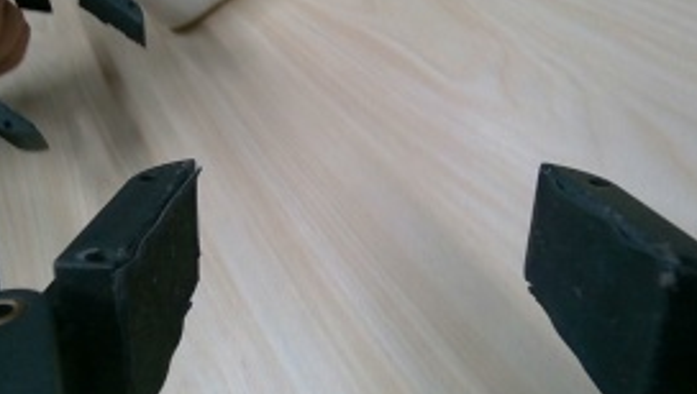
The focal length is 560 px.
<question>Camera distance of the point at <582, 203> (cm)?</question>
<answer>Maybe 8.7 cm.</answer>
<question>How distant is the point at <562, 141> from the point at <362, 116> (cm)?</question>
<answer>8.3 cm</answer>
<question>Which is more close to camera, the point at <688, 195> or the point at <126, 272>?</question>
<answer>The point at <126, 272>.</answer>
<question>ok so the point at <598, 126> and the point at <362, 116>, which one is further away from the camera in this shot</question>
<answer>The more distant is the point at <362, 116>.</answer>
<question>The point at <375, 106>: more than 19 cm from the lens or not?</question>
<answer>yes</answer>
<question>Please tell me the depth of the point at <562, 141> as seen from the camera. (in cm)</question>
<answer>About 20.1 cm.</answer>
